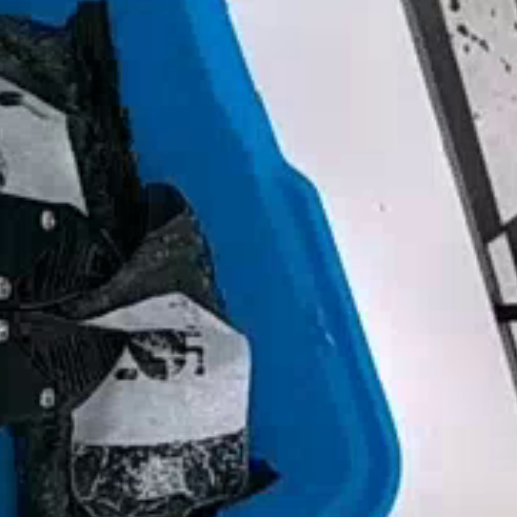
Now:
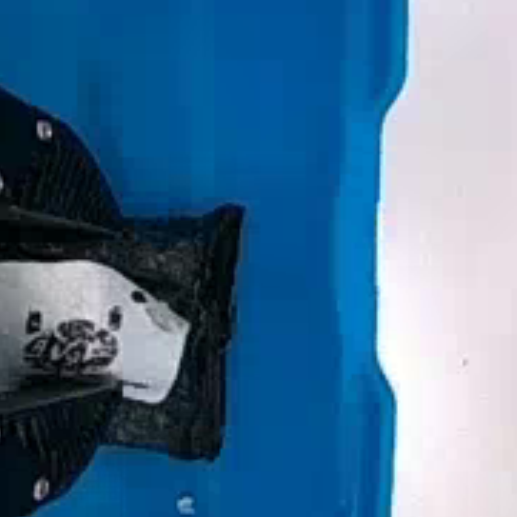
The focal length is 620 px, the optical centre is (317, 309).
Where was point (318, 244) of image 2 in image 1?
[187, 68]
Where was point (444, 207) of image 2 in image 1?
[303, 63]
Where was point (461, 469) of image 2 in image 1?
[417, 307]
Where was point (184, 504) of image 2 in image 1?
hidden
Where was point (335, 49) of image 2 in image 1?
out of view
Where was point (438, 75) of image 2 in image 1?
out of view
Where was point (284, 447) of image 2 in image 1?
[235, 286]
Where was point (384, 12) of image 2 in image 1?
out of view
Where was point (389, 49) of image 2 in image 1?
out of view
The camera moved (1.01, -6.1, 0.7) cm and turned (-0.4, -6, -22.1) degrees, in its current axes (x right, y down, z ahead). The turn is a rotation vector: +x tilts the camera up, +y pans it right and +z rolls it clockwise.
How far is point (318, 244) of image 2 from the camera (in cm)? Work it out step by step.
Same point in image 1: (187, 68)
Lens distortion: small
Without the rotation = (187, 68) rotated by (0.4, 6, 22.1) degrees = (352, 46)
Shift in y = 46 - 244 = -198 px
Pixels from centre = 46 - 309 = -263 px
Depth = (focal length × move down - pixels from centre × move ahead) / shift = (620 × (-6.1) - (-263) × 0.7) / (-198) = (-3782 - (-184.1)) / (-198) = -3597.9 / (-198) = 18.2 cm
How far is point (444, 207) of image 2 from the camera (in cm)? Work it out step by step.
Same point in image 1: (303, 63)
Lens distortion: small
Without the rotation = (303, 63) rotated by (0.4, 6, 22.1) degrees = (462, 81)
Shift in y = 81 - 207 = -126 px
Pixels from centre = 81 - 309 = -228 px
Depth = (focal length × move down - pixels from centre × move ahead) / shift = (620 × (-6.1) - (-228) × 0.7) / (-126) = (-3782 - (-159.6)) / (-126) = -3622.4 / (-126) = 28.7 cm
